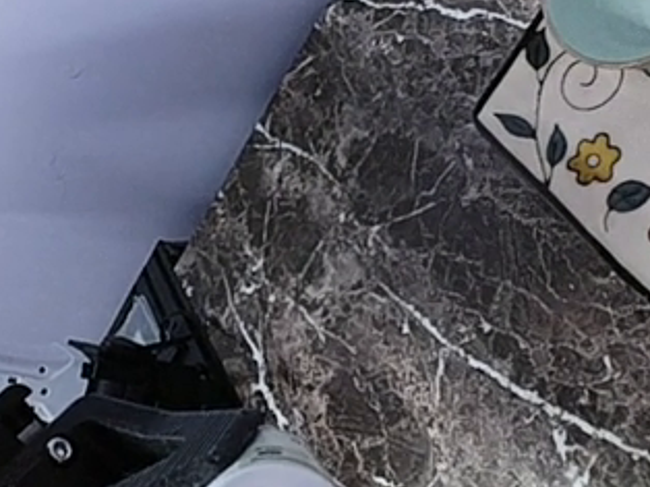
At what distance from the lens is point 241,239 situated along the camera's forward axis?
0.703 metres

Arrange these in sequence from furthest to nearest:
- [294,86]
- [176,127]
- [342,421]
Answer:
1. [176,127]
2. [294,86]
3. [342,421]

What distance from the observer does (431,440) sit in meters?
0.478

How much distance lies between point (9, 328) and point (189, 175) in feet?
0.940

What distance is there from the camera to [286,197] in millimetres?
664

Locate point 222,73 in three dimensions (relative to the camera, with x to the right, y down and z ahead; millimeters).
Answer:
(-108, -179, 729)

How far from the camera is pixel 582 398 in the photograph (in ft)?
1.324

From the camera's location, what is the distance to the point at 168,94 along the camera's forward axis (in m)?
0.715

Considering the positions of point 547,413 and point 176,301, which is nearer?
point 547,413

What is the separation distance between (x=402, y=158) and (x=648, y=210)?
0.224 meters

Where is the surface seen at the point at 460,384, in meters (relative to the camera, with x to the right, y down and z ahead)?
(0.092, 0.096, 0.473)

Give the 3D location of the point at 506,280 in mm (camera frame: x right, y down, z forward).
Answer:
(121, 26, 465)

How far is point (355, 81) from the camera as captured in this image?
0.628 m

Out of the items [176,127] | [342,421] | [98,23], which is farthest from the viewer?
[176,127]

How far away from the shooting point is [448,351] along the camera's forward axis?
0.487 metres

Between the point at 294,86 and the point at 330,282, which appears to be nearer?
the point at 330,282

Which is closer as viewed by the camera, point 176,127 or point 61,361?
point 61,361

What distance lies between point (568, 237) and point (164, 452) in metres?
0.352

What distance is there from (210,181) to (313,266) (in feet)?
0.784

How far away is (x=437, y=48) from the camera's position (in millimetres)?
558

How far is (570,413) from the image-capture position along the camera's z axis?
1.334ft

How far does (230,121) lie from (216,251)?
0.484 ft

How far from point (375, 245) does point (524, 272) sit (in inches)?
5.60
